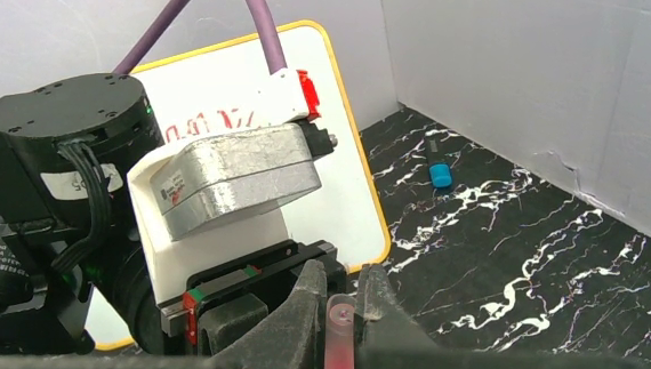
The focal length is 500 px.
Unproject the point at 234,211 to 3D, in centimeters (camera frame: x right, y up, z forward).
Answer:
(-2.6, -0.8, 14.6)

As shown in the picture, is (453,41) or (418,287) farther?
(453,41)

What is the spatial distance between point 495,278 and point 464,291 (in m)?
0.039

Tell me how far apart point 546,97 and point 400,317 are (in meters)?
0.563

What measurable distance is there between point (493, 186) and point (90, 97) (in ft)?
1.753

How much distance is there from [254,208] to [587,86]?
1.626 feet

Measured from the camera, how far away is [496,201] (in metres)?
0.617

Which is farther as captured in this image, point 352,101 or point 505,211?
point 352,101

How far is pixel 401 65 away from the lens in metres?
0.818

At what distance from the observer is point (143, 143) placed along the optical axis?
0.212 m

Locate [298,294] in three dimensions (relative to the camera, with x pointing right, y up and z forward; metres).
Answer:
(-0.006, -0.025, 0.114)

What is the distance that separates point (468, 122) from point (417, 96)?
11.8 cm

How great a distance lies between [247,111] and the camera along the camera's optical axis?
1.790ft

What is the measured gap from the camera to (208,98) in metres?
0.545

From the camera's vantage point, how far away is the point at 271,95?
18.3 centimetres

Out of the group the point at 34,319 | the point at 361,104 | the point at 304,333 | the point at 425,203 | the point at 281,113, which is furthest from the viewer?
the point at 361,104

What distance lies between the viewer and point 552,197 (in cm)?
60.2

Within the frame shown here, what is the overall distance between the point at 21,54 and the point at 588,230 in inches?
26.35

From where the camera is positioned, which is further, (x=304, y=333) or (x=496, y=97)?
(x=496, y=97)

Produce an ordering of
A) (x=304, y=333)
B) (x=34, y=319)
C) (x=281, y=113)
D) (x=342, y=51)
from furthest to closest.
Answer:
(x=342, y=51), (x=34, y=319), (x=281, y=113), (x=304, y=333)

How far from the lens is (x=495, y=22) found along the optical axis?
607mm

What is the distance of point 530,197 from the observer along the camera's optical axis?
0.611 m

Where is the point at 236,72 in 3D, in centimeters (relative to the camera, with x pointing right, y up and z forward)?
(-9.2, 11.8, 54.4)
